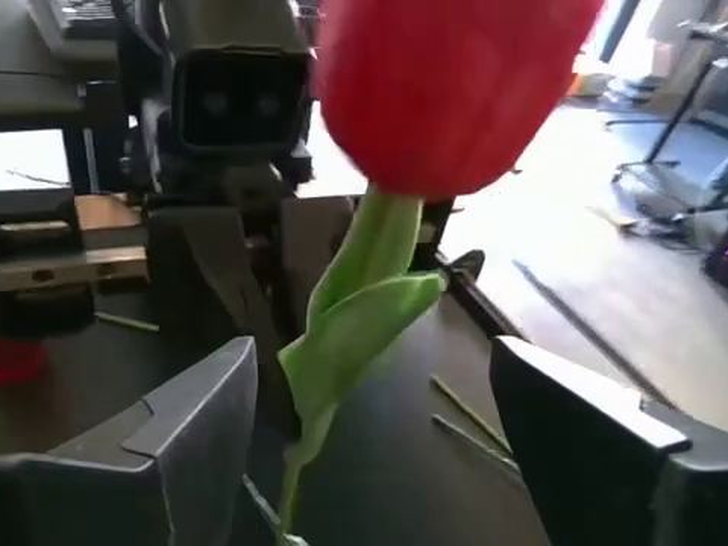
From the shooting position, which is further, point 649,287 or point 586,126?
point 586,126

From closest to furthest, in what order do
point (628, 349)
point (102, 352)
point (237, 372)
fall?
point (237, 372) → point (102, 352) → point (628, 349)

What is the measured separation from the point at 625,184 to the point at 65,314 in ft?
12.406

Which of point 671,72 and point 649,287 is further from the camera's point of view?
point 671,72

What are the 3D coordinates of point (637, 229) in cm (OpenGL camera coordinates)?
(161.5, 25.6, -299.4)

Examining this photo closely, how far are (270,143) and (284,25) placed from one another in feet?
0.142

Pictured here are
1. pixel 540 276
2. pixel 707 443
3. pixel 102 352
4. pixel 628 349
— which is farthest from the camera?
pixel 540 276

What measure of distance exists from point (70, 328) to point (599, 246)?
2.901 meters

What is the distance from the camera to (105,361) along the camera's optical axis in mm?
488

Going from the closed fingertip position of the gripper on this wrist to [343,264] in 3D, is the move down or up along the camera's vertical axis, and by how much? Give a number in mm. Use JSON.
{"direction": "up", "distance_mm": 21}

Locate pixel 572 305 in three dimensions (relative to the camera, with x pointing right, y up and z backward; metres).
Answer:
(0.931, -0.147, -2.257)

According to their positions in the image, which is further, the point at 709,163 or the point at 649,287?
the point at 709,163

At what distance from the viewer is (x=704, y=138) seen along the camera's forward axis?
3798mm

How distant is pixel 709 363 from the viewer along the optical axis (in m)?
2.127

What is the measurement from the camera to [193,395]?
0.240 ft

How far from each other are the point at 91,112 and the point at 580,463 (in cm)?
94.6

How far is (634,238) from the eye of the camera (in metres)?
2.901

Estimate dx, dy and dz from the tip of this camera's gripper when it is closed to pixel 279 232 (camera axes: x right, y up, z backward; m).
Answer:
(-0.035, 0.033, -0.070)

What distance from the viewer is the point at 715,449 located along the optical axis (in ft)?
0.206

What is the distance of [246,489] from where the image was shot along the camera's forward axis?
41.6cm

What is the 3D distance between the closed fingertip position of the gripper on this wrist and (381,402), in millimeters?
431

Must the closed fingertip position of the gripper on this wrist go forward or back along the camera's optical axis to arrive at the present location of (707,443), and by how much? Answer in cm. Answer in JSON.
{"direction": "back", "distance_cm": 4.5}

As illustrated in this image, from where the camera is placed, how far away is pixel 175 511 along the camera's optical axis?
0.199ft

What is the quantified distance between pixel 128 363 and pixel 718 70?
145.81 inches

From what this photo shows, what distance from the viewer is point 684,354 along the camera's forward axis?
7.020 ft

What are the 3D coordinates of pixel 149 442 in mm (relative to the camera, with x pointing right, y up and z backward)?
(-27, -21, -60)

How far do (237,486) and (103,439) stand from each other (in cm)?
3.4
